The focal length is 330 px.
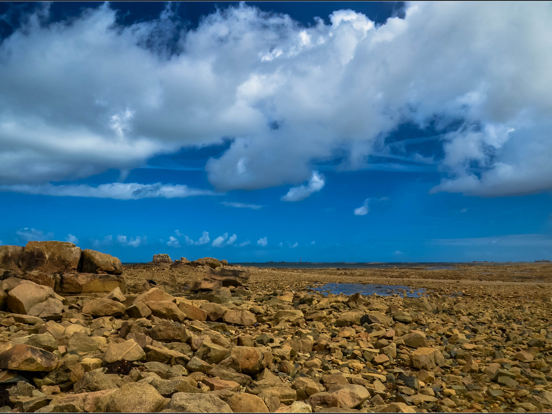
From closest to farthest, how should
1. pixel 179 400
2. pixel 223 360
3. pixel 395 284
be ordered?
pixel 179 400
pixel 223 360
pixel 395 284

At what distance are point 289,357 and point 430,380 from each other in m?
2.54

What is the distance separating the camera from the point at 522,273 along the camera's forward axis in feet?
111

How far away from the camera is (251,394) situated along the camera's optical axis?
15.1 ft

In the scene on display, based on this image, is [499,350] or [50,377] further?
[499,350]

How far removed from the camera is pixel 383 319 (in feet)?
31.4

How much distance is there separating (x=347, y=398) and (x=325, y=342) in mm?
3111

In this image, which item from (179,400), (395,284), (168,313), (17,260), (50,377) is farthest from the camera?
(395,284)

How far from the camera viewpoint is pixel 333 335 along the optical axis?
8585 millimetres

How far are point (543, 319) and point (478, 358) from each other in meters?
5.29

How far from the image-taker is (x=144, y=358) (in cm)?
569

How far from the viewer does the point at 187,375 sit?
17.5 ft

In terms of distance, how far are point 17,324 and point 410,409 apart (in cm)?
797

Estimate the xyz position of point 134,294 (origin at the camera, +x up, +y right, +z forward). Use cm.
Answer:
(-293, -472, 1127)

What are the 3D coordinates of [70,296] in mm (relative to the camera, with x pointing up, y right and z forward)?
(-2922, -6651, 11002)

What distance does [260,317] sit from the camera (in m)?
10.6

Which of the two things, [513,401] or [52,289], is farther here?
[52,289]

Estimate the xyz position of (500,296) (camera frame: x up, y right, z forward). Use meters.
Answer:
(-4.40, 10.93, 15.99)

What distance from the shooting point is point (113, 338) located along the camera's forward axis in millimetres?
6728

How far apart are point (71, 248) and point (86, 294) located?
6.34ft

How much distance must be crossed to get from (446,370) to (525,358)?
1.75 metres

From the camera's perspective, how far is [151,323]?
782 cm

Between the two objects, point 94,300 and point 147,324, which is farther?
point 94,300
